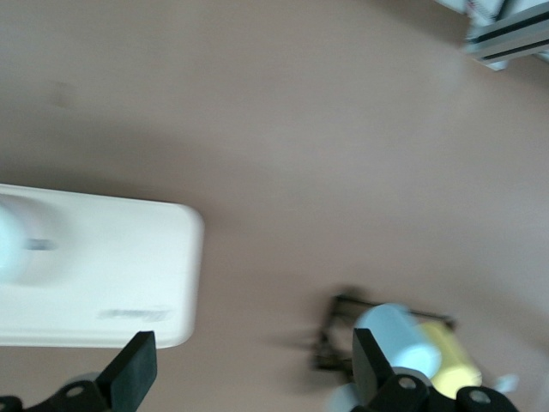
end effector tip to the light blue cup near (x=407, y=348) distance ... 29.0 cm
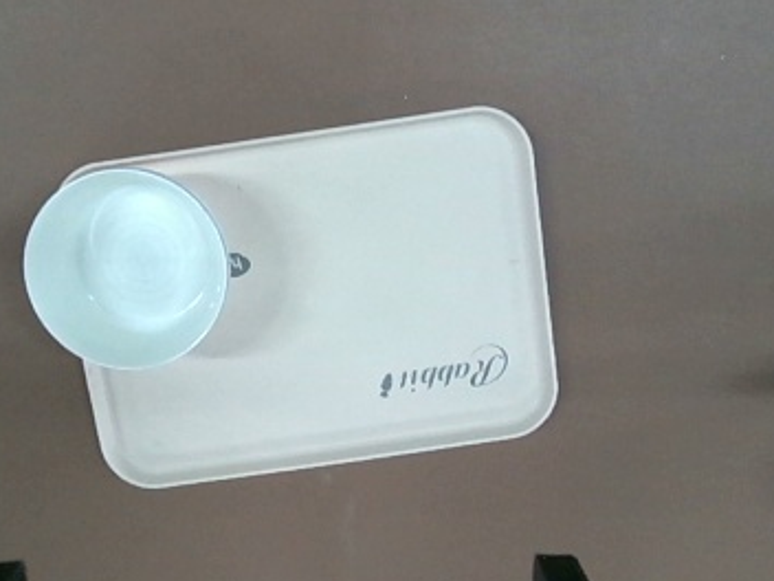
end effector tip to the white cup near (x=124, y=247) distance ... 39.8 cm
